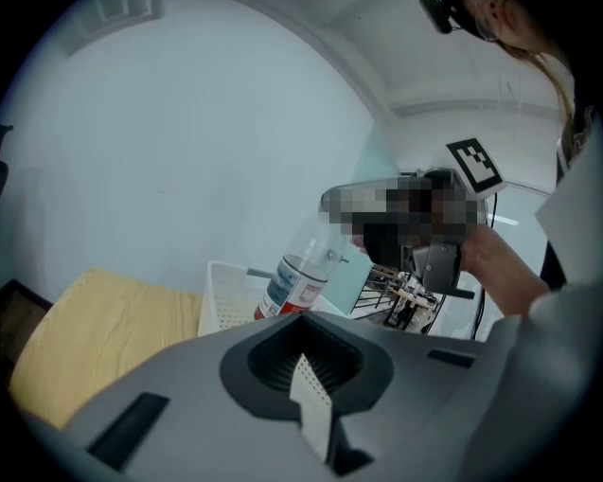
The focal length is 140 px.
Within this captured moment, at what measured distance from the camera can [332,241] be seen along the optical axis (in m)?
0.152

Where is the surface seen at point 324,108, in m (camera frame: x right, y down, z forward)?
(0.170, -0.976, 0.822)

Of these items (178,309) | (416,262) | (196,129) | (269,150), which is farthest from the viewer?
(269,150)

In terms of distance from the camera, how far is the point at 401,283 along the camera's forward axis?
8.560 ft

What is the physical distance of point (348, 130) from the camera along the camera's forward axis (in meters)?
1.001

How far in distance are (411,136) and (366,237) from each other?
2.536 meters

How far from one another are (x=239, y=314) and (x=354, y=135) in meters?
1.469

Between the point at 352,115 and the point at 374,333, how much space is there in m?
1.536

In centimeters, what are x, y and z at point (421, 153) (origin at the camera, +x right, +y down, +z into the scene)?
(159.7, -115.5, 139.4)

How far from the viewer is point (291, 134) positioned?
2.498 ft

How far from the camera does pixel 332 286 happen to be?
1.226 metres

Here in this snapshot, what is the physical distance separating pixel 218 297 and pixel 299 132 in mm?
982

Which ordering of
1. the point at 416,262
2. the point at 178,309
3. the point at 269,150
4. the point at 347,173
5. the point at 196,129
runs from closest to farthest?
1. the point at 416,262
2. the point at 178,309
3. the point at 196,129
4. the point at 269,150
5. the point at 347,173

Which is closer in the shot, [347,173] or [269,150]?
[269,150]

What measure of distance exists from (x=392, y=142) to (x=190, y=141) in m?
2.476

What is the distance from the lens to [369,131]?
3.764 ft

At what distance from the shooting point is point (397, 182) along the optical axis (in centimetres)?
10.7

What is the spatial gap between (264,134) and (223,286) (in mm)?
799

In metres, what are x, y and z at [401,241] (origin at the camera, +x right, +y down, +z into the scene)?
(0.119, 0.001, 0.150)

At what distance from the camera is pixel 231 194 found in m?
0.678

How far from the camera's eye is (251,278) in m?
0.326

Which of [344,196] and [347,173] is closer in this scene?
[344,196]

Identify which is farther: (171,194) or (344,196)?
(171,194)
